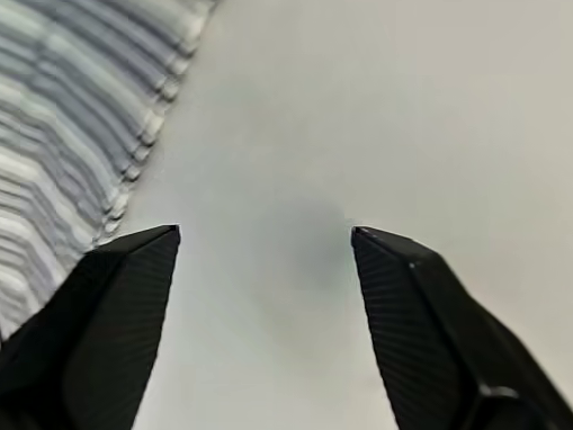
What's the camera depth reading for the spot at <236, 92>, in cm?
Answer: 13.1 centimeters
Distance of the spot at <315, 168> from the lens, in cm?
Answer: 11.8 centimeters
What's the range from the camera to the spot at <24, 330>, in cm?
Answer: 5.4 centimeters
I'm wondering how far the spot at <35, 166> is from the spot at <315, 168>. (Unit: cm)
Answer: 18.6 centimeters
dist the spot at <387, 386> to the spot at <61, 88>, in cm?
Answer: 20.2 centimeters
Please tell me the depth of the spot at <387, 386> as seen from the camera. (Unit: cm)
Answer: 7.8 centimeters
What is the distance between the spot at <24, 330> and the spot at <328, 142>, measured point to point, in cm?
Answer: 9.4 centimeters
